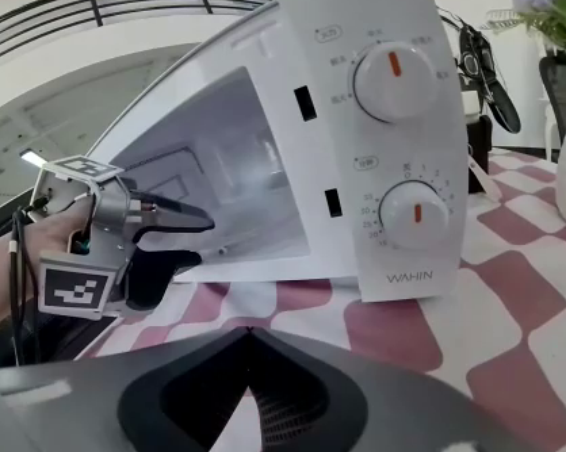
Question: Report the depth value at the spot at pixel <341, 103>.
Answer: It's 4.2 in away.

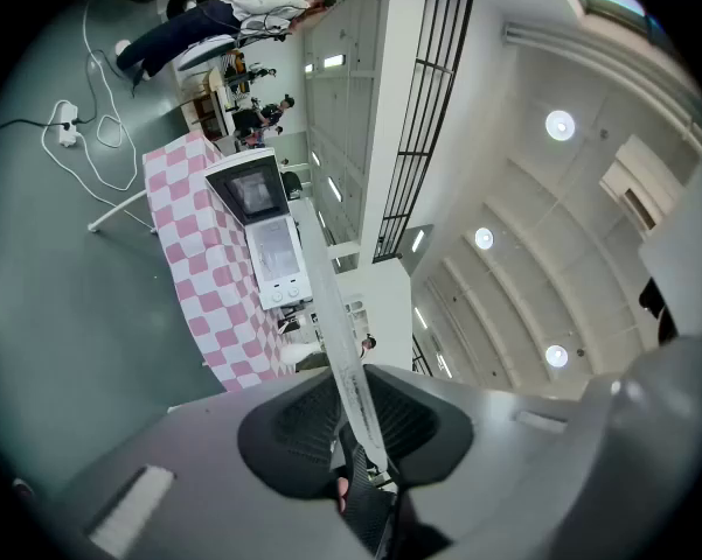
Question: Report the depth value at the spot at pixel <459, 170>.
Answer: It's 128.9 in away.

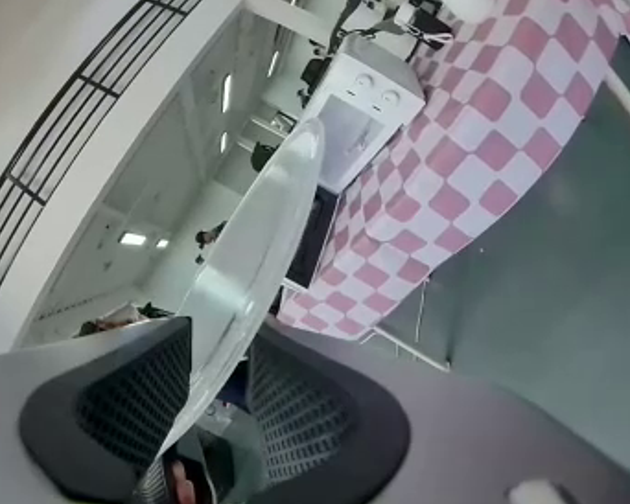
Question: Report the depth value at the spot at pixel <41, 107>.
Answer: It's 77.3 in away.

